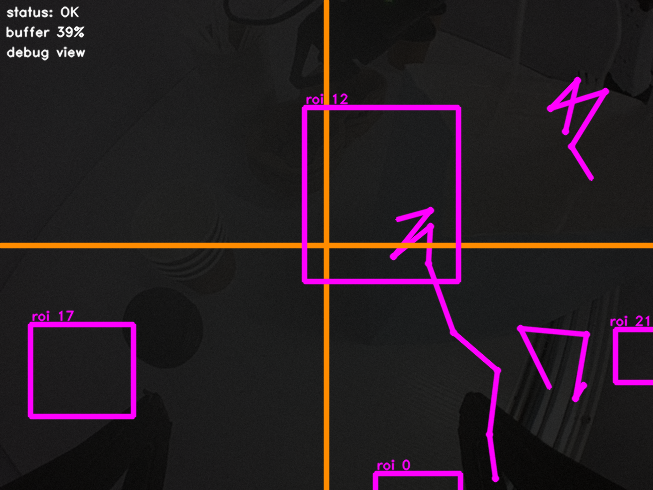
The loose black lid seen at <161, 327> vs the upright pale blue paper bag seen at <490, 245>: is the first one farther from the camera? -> yes
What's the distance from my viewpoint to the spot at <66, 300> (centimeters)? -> 40.1 centimeters
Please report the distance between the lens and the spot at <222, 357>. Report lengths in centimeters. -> 36.7 centimeters
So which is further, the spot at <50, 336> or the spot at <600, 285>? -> the spot at <50, 336>
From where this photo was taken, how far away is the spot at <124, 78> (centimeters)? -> 50.1 centimeters
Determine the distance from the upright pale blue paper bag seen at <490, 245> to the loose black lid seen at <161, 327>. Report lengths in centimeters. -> 33.1 centimeters
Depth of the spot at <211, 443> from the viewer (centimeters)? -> 32.3 centimeters
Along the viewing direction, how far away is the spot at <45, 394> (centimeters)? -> 34.0 centimeters
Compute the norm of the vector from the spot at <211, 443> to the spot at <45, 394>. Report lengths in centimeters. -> 25.6 centimeters
